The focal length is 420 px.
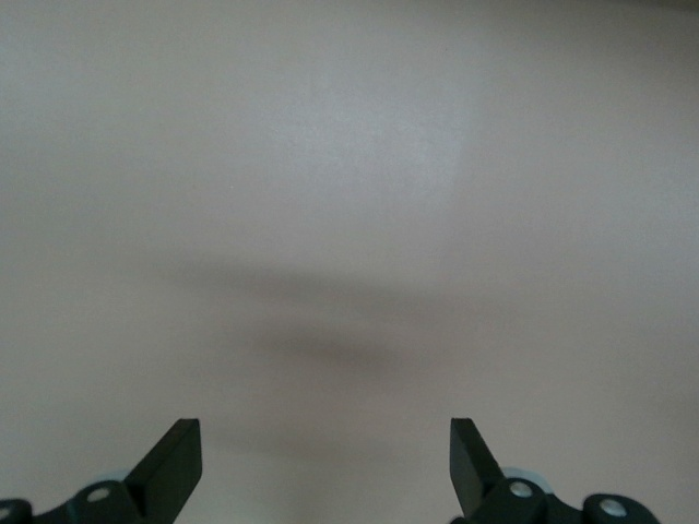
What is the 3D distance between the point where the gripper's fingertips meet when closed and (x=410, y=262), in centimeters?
39.5

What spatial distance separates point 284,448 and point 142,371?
0.218m

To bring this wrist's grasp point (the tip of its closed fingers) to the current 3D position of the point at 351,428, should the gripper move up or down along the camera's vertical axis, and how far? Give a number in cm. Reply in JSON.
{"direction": "down", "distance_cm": 15.9}

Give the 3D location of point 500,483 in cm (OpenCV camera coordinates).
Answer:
(3.9, 5.7, 11.1)

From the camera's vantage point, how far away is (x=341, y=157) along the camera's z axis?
52.3 centimetres

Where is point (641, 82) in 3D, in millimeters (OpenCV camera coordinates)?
(353, -226, 513)

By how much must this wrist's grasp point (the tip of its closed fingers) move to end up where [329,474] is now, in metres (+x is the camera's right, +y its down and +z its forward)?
(-0.023, 0.228, 0.424)

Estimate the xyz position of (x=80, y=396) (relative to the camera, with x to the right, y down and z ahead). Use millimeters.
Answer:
(-368, 176, 566)

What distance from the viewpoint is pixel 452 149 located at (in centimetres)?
52.3

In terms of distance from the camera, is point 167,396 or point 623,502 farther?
point 167,396

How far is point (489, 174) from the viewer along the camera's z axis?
52.8 centimetres

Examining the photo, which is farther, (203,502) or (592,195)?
(203,502)

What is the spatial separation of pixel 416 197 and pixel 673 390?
44.6 cm

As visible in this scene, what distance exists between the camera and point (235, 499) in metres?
0.593

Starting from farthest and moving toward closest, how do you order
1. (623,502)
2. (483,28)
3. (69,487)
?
(69,487) > (483,28) > (623,502)

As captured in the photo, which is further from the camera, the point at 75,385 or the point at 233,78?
the point at 75,385

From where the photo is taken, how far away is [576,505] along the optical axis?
23.16 inches

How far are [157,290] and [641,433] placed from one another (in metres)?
0.688

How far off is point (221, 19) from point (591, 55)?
0.446 m

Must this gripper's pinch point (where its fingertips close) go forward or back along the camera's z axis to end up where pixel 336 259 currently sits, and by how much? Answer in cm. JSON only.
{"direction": "forward", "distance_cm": 37.9}

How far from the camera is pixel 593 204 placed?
1.758 ft

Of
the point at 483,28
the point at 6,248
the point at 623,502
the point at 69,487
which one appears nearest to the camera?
the point at 623,502

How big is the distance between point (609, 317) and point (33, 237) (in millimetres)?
756

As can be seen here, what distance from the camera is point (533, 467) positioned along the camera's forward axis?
591 millimetres

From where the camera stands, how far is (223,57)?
0.503m

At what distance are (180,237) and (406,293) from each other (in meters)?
0.298

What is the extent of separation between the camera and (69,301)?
0.546 meters
